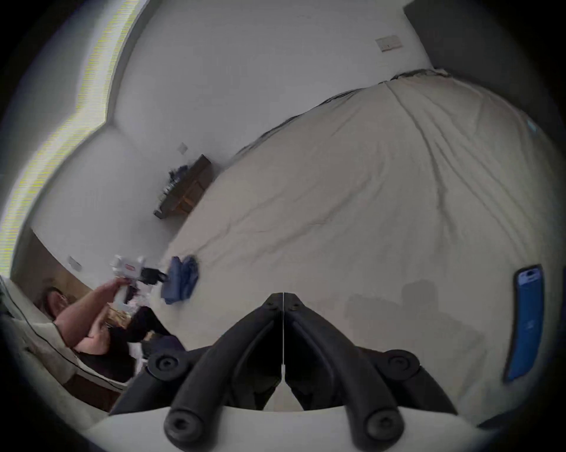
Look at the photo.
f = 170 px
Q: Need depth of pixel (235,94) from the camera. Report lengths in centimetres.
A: approximately 106.8 centimetres
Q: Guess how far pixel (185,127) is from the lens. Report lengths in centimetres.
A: approximately 138.8 centimetres
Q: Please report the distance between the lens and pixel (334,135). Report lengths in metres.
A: approximately 0.561 metres
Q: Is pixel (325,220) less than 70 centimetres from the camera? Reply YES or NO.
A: YES
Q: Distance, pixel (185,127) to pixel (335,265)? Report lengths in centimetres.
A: approximately 194.0 centimetres
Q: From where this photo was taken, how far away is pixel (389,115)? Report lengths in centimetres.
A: approximately 43.0 centimetres
